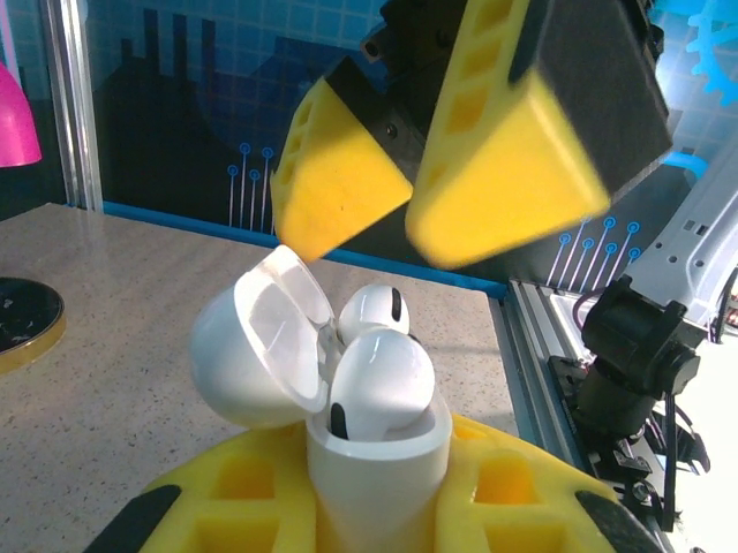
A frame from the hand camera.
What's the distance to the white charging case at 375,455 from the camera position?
About 2in.
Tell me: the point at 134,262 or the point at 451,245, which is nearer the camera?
The point at 451,245.
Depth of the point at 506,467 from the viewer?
About 3in.
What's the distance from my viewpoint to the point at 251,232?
About 30in.
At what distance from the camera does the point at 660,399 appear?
About 15in.
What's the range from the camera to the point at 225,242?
About 27in.
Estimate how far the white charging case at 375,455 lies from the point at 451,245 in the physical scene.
About 2in.
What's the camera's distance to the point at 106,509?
About 12in.
